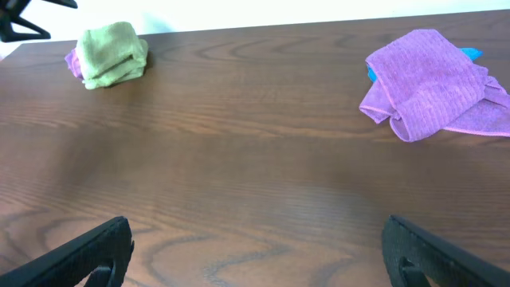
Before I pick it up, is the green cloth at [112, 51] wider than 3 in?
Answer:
yes
